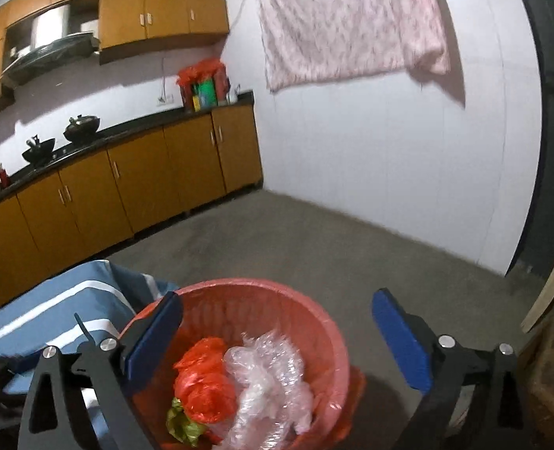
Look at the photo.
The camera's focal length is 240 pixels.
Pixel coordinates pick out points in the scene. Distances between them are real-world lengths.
The spot at <117, 248> lies at a distance from the spot at <177, 258> of about 0.61 m.
The spot at <269, 21> lies at a distance from the spot at <295, 119> of about 0.76 m.
The spot at <237, 79> lies at a distance from the spot at <471, 317> of about 2.25 m.
